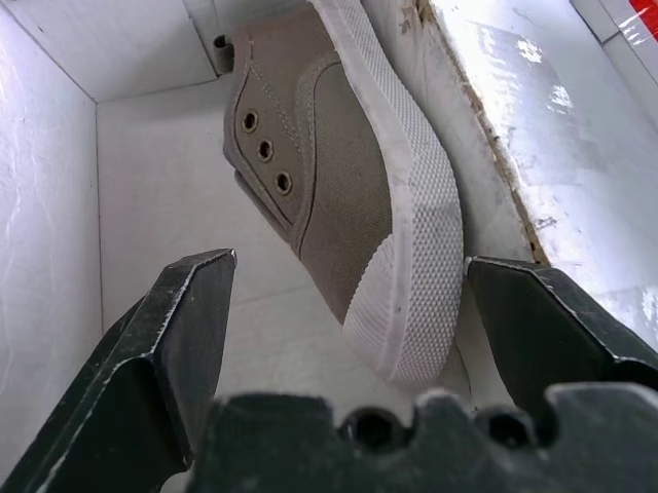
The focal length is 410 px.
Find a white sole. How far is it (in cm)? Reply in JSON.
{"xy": [401, 318], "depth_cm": 9.1}
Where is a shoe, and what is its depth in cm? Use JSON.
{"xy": [332, 148], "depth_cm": 11.6}
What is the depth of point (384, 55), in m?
0.118
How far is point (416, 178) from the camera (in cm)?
9.6
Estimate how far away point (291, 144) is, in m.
0.127
